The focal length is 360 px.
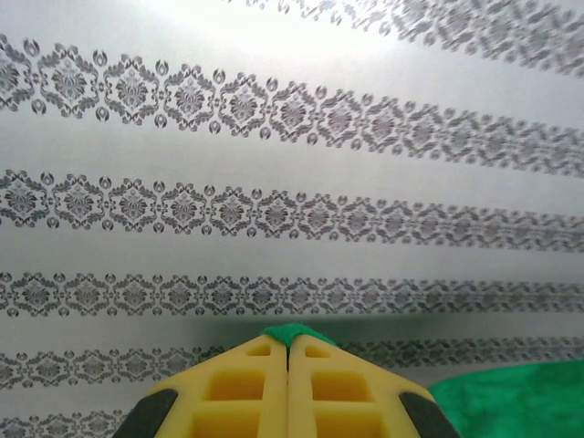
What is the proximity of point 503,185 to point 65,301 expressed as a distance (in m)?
0.647

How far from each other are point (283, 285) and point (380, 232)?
0.538 feet

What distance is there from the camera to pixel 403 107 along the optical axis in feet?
1.485

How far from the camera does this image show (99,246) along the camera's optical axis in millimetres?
451

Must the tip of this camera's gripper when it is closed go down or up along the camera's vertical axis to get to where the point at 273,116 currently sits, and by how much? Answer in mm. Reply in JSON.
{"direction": "up", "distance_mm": 159}

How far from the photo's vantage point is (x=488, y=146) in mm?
504

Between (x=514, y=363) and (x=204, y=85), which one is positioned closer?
(x=204, y=85)

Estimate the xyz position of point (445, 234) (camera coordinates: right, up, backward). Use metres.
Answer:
(0.250, -0.020, -0.560)

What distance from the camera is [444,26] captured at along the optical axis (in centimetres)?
41.8

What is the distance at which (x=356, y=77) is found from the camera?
42.4 cm

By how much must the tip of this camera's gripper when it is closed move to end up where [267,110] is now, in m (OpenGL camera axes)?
(-0.022, 0.164, -0.326)

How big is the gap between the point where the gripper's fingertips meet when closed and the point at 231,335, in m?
0.496

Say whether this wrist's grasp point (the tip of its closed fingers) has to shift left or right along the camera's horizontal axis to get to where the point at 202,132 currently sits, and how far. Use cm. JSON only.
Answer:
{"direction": "left", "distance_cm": 9.8}

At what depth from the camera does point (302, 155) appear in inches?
17.88

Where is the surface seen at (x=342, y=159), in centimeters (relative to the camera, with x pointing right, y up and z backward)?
(7.4, 8.2, -46.8)

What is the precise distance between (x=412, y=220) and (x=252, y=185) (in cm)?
24.8

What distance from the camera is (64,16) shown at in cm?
34.3

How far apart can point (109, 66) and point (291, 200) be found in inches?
10.12

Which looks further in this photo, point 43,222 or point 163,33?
point 43,222

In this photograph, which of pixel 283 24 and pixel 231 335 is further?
pixel 231 335

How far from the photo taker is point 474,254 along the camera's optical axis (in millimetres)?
590

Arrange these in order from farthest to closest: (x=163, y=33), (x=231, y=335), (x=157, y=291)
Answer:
(x=231, y=335) → (x=157, y=291) → (x=163, y=33)

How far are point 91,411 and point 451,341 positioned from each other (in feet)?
2.100

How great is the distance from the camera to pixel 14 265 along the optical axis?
43.9cm

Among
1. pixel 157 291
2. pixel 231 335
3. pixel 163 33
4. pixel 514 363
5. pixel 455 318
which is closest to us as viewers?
pixel 163 33

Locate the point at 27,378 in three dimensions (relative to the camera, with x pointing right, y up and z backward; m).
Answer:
(-0.375, -0.227, -0.516)

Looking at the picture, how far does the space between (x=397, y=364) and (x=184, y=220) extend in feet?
1.598
